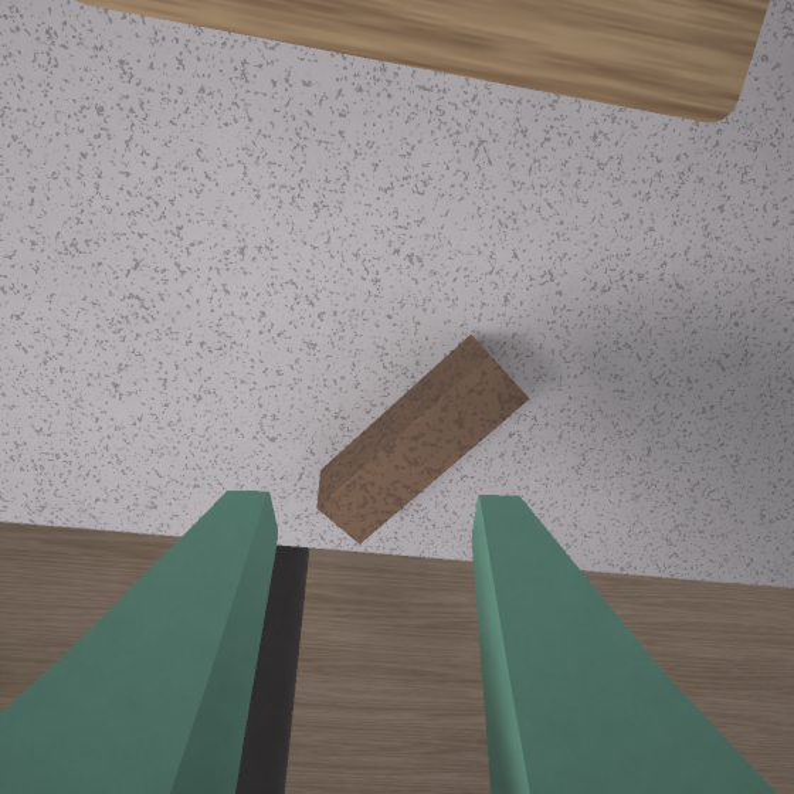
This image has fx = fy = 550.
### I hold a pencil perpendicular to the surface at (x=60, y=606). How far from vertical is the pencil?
0°.

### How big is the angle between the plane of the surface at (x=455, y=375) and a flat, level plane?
89°.

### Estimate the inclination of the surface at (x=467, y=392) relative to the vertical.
90°.

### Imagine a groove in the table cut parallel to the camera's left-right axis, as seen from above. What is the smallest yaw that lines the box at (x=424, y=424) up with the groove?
43°.

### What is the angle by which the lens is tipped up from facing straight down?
21°.

